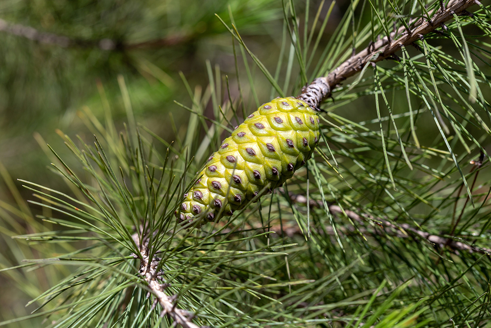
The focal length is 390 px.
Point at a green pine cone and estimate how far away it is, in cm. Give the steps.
Pixel: (253, 160)
Endpoints: (179, 222), (311, 108)
Size in pixels = sqrt((311 - 179)^2 + (222 - 108)^2) = 174 px
Actual size: about 8.2 cm
Distance = focal length * actual size / size in pixels = 390 * 8.2 / 174 = 18.4 cm
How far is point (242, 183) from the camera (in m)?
0.180
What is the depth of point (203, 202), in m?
0.180
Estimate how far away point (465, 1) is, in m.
0.177
